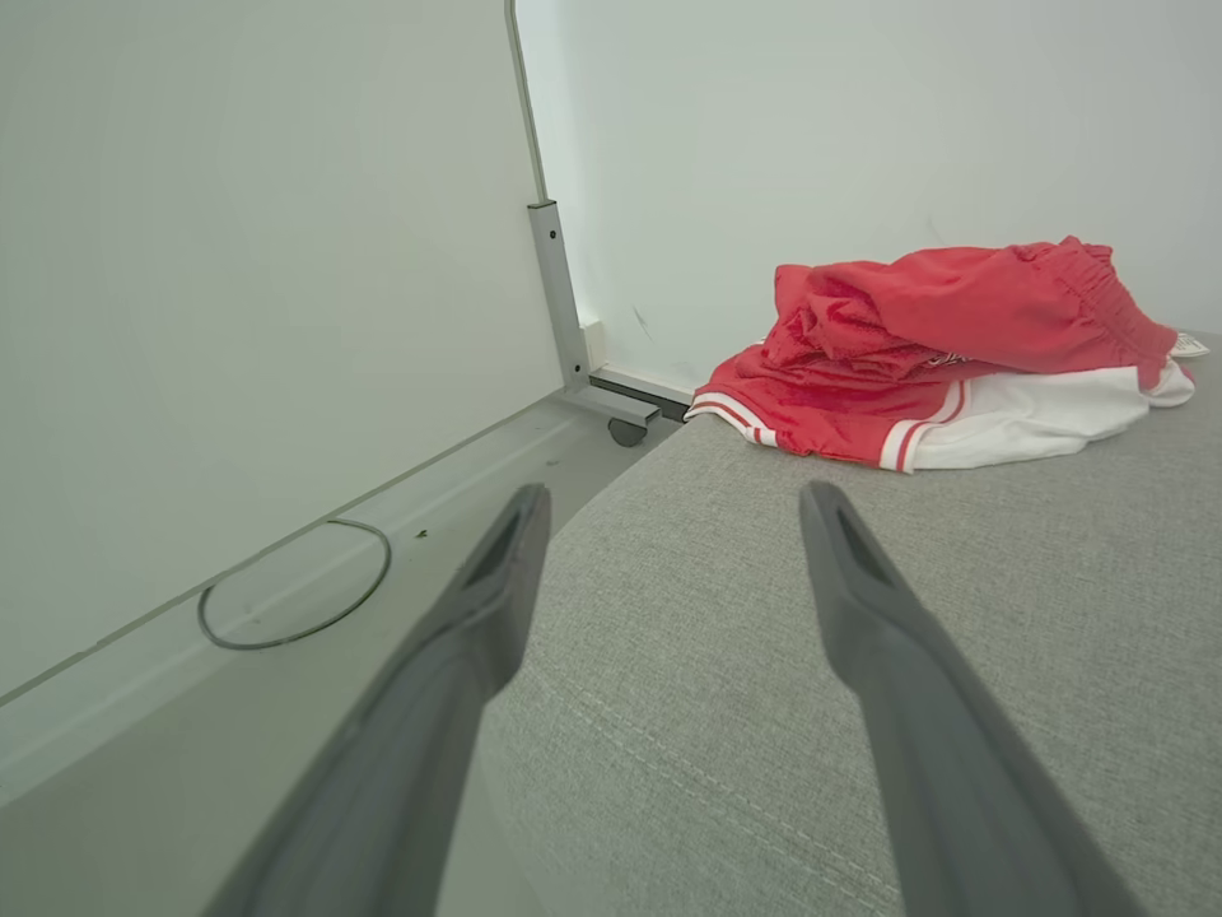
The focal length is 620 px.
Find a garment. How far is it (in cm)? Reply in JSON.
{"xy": [946, 350], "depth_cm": 31.4}
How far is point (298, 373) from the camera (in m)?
0.709
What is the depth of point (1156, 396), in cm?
33.7
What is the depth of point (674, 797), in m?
0.238
